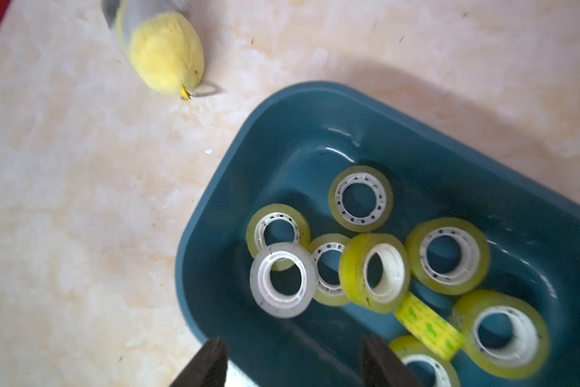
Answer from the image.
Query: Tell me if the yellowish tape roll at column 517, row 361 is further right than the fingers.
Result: yes
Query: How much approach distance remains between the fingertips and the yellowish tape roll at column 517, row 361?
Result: about 0.042 metres
